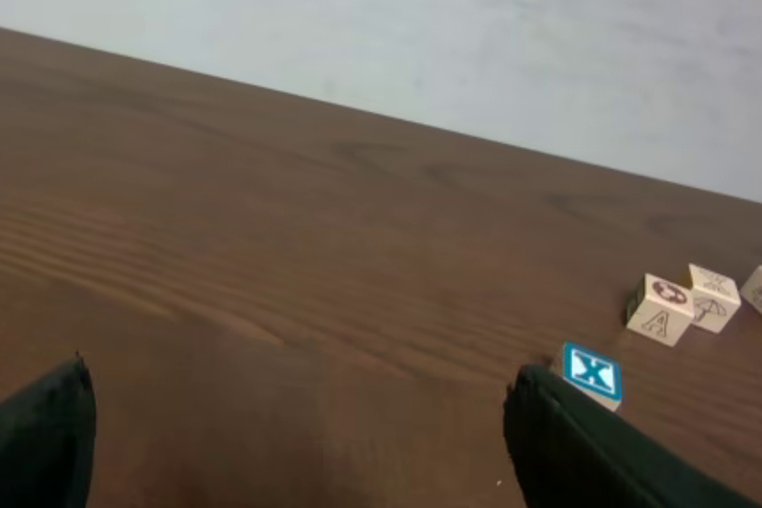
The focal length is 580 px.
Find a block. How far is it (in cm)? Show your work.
Location: (659, 309)
Edges: (649, 337), (672, 283)
Apparent span = sqrt((672 - 649)^2 + (337 - 283)^2) = 59 px
Physical span ≈ 3.9 cm
Distance from the camera = focal length * physical span / apparent span = 580 * 3.9 / 59 = 38.3 cm
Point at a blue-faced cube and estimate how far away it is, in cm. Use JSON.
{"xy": [592, 372], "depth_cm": 30.1}
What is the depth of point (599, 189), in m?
0.55
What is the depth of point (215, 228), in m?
0.40
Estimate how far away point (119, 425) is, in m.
0.27
